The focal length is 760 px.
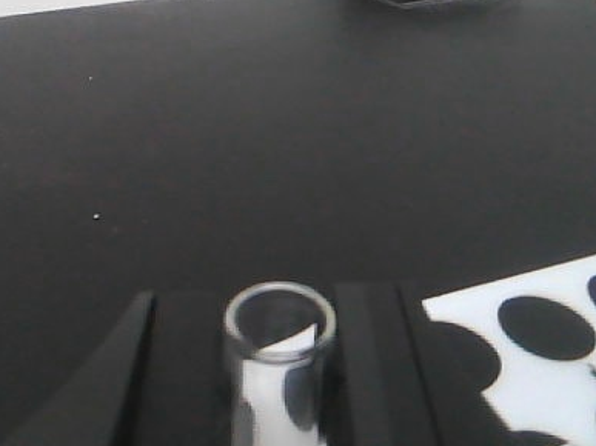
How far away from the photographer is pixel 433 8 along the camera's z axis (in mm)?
637

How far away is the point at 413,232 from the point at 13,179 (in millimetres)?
207

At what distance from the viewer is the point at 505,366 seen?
0.584 feet

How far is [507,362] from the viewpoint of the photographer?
18.0 cm

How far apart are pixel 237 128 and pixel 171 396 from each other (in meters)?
0.36

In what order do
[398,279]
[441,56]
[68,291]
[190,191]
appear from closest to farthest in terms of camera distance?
1. [68,291]
2. [398,279]
3. [190,191]
4. [441,56]

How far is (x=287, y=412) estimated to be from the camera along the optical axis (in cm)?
10.6

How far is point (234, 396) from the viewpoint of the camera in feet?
0.35

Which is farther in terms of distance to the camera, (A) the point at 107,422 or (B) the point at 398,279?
(B) the point at 398,279

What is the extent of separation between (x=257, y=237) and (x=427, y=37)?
0.29 meters

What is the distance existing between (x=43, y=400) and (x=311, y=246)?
0.459ft

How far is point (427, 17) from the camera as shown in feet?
2.03

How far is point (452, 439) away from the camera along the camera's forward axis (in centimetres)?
8.8

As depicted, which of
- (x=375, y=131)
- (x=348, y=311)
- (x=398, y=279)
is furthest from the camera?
(x=375, y=131)

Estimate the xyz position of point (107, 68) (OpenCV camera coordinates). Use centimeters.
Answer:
(-12.9, -10.4, 50.2)

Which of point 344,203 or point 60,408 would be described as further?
point 344,203

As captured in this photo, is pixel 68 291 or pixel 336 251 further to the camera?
pixel 336 251

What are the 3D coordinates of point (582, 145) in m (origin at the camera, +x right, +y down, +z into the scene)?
(0.171, -0.047, 0.463)

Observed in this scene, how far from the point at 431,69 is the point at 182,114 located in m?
0.19

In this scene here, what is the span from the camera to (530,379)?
0.577 feet

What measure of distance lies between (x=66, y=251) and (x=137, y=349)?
260 mm

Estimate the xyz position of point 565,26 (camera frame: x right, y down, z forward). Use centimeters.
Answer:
(22.0, -16.2, 62.2)

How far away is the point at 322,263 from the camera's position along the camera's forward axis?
35.4 cm
